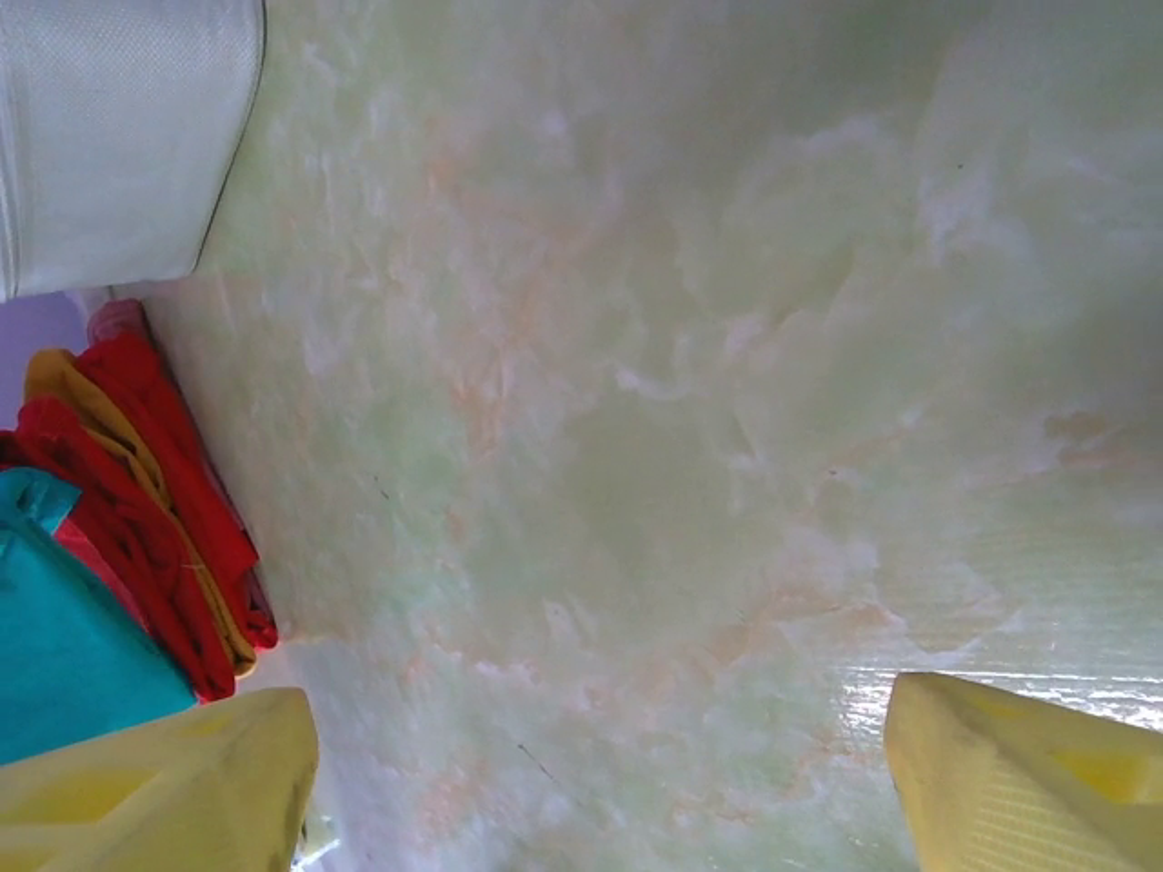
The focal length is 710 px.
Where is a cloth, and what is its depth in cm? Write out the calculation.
Position in the image: (122, 522)
Opposite edges: (20, 411), (234, 665)
Size in pixels = sqrt((234 - 20)**2 + (665 - 411)**2) = 332 px
Actual size ~ 19.0 cm
Depth = focal length * actual size / size in pixels = 710 * 19.0 / 332 = 40.6 cm
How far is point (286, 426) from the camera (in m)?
0.345
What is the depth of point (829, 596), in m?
0.147
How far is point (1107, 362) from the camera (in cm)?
10.2
